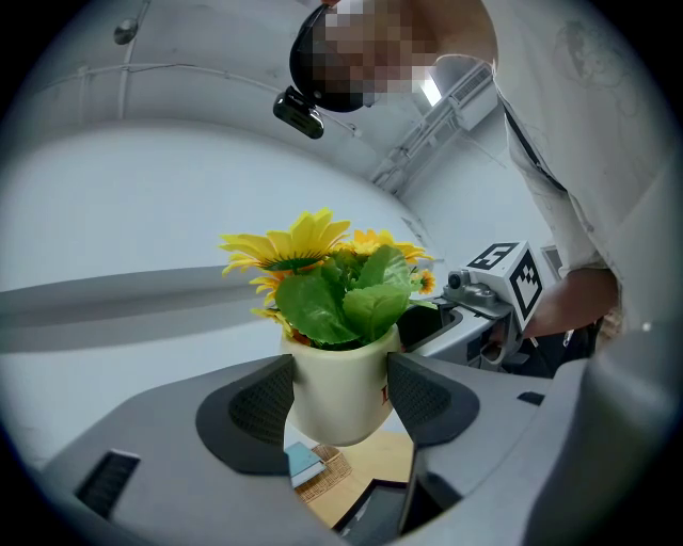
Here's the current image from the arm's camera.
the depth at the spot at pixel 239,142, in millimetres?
913 millimetres.
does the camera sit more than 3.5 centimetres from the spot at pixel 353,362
Yes.
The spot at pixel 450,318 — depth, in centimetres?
14 centimetres.
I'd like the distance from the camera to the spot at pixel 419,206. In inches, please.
112 inches.
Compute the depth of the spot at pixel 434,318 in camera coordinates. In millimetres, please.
169 millimetres.
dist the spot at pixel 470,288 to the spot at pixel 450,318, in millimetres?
37 millimetres.
